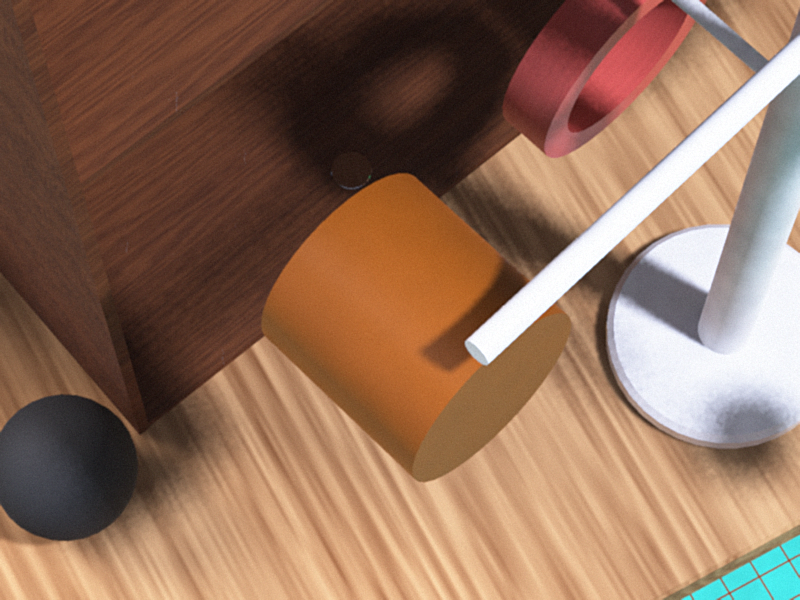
farther of the ball at [66, 467] and the mug at [409, 325]:
The ball
viewer distance to point [464, 269]:
0.90 m
Distance (point [33, 425], the mug at [409, 325]):
0.31 m
distance from camera to point [33, 425]:
1.15 m
point [285, 258] range from camera:
1.24 m
lens-to-point [309, 82] distance:
1.27 m
distance from point [188, 179] to the ball at [66, 467]:
0.18 m
distance between point [344, 106] and point [285, 258]:
0.09 m
